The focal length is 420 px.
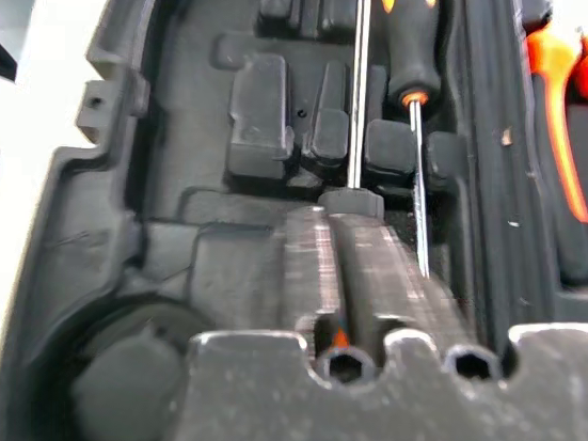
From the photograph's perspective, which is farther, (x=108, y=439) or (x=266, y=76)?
(x=266, y=76)

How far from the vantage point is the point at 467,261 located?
0.12m

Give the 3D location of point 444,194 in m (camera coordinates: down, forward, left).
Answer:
(-0.008, 0.132, -0.047)

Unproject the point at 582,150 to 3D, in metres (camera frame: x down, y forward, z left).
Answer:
(-0.024, 0.138, -0.096)

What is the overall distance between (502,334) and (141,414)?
0.10 metres

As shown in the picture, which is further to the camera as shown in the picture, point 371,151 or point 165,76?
point 165,76

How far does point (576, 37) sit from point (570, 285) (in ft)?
0.28

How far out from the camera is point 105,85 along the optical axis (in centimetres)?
14.3

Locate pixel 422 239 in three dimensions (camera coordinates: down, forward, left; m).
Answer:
(0.006, 0.126, -0.039)

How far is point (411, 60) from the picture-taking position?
14.0 centimetres

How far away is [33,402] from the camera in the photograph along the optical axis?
10.9 centimetres

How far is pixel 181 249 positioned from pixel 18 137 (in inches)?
4.39

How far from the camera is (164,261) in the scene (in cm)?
13.5

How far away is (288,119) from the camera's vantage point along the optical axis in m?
0.15

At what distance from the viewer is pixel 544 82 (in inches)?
5.22

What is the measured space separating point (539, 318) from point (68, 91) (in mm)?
208

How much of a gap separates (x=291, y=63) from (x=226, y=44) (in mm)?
29

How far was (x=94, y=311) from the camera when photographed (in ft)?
0.40

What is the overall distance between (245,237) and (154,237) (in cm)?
3.0

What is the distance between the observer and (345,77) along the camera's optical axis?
0.15m
